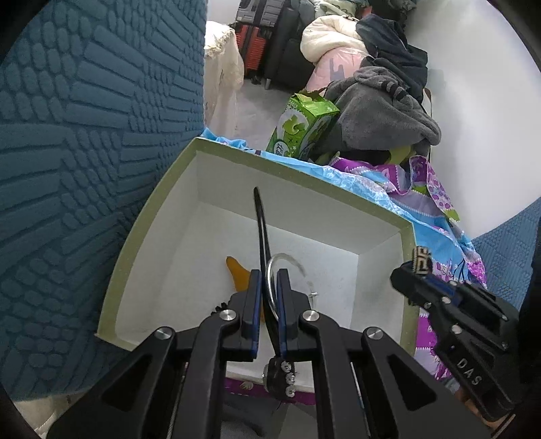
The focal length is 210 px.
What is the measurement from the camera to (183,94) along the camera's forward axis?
17.9 centimetres

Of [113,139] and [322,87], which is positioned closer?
[113,139]

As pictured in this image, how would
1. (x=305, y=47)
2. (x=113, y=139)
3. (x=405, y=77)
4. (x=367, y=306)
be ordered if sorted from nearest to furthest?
(x=113, y=139) < (x=367, y=306) < (x=405, y=77) < (x=305, y=47)

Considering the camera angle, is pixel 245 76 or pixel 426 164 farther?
pixel 245 76

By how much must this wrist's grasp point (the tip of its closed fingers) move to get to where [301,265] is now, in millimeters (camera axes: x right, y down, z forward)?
(42, 19, 124)

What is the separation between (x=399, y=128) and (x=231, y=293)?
608mm

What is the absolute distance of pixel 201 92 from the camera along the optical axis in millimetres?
223

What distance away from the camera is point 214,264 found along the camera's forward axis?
0.741 ft

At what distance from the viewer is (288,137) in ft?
2.22

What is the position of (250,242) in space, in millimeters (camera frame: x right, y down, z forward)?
(-21, 24, 250)

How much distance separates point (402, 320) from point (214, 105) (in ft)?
1.79

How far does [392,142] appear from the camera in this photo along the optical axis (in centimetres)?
51.6

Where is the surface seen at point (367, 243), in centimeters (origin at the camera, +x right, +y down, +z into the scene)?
(12.7, 2.7, 24.5)

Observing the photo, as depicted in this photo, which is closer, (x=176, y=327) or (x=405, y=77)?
(x=176, y=327)

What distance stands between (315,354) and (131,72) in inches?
7.39

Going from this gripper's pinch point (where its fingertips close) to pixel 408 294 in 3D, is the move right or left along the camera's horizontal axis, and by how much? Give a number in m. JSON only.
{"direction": "right", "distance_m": 0.098}

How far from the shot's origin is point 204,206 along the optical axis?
256mm

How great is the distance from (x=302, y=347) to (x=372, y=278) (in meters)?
0.21

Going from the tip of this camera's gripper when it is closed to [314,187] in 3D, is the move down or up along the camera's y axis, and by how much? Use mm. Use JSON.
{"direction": "up", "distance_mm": 68}

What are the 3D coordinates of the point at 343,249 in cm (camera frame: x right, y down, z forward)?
(10.6, 3.8, 27.9)

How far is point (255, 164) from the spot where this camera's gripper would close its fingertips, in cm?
10.2

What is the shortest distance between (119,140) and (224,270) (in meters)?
0.17

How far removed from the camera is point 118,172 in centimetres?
11.8

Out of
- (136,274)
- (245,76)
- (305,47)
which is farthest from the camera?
(245,76)

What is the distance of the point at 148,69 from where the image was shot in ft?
0.35

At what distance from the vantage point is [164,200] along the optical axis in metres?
0.15

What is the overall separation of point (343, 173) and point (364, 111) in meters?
0.36
